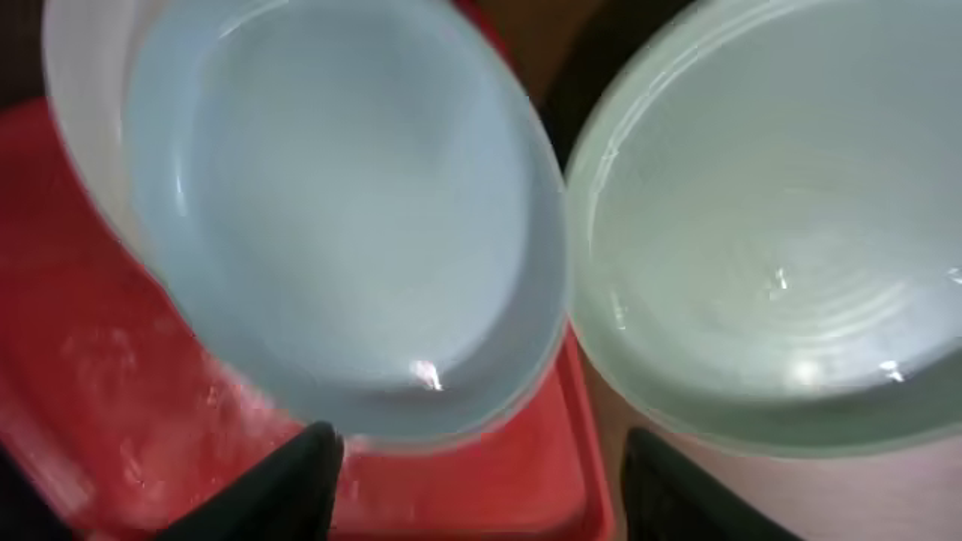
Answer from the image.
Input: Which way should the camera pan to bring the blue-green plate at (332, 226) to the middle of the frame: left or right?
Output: left
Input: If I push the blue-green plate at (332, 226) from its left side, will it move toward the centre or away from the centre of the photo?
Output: toward the centre
